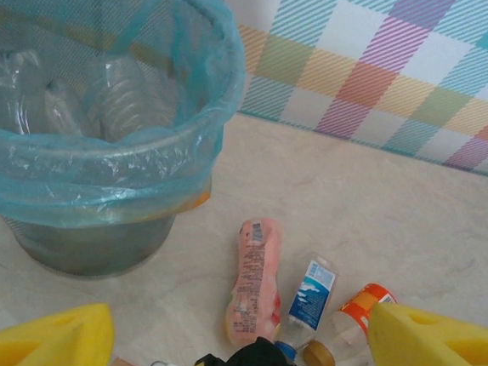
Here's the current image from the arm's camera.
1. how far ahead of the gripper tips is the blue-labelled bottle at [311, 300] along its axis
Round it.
Something like 27 cm.
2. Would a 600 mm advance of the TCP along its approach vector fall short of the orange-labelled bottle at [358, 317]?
no
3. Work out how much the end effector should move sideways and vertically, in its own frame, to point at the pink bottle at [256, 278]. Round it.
The alignment correction needed for the pink bottle at [256, 278] in the end effector's frame is 2 cm right and 21 cm down.
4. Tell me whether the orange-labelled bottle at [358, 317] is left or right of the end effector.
Right, I think.
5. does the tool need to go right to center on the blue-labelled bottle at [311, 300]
yes
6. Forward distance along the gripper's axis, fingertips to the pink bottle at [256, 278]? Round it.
27 cm in the pointing direction.
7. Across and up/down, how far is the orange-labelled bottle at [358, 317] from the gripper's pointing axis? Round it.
Move 16 cm right and 27 cm down.
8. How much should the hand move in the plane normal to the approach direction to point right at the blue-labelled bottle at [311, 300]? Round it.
It's 10 cm right and 25 cm down in the gripper's frame.
